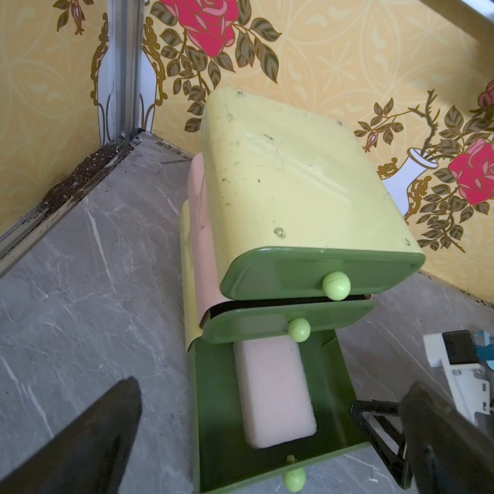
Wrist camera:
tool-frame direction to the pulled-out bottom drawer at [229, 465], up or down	Down
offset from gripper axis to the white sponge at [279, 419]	Right 1 cm; down 20 cm
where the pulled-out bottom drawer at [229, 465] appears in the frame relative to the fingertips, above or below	Below
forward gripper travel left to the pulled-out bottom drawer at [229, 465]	10 cm
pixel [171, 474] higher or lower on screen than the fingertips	Lower
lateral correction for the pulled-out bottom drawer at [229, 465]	Left
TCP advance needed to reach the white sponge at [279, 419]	12 cm
